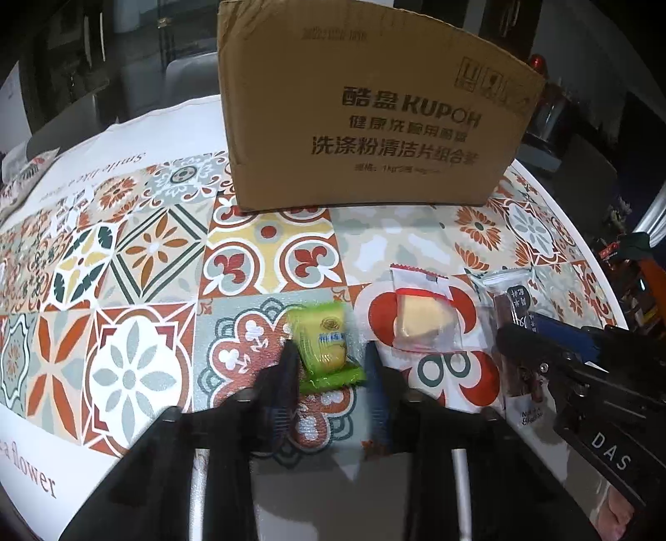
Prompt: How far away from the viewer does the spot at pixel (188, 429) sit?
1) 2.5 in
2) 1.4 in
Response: 1

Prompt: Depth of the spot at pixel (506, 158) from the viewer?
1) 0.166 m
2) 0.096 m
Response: 1

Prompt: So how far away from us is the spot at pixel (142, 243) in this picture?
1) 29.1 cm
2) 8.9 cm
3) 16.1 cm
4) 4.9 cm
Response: 3

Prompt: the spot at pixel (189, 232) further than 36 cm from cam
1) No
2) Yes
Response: 1

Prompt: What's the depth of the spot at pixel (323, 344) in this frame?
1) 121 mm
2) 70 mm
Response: 1

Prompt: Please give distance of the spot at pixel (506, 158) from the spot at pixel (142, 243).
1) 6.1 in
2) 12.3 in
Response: 2

